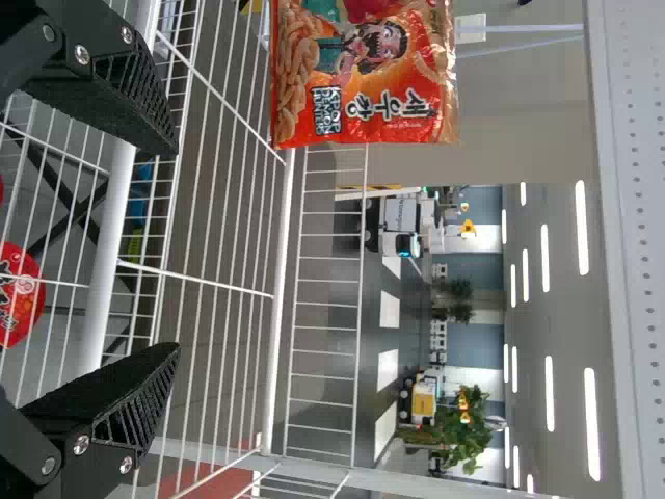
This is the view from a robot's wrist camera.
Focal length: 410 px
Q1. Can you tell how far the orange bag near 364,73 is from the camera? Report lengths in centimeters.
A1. Looks like 43.5cm.

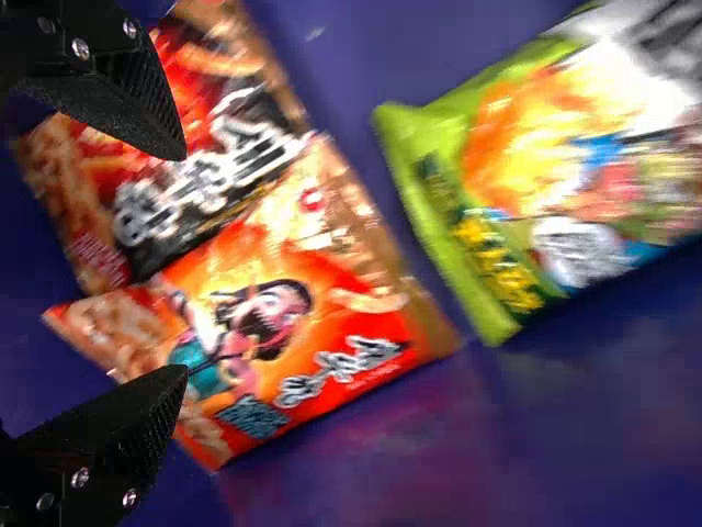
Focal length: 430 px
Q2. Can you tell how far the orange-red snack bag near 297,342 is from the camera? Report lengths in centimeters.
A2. Looks like 27.9cm.

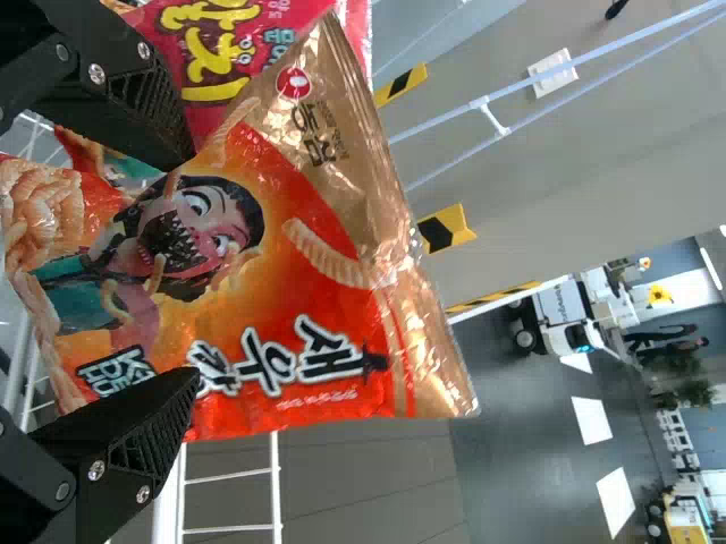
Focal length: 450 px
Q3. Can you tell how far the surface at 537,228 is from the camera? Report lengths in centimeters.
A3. Looks like 138.2cm.

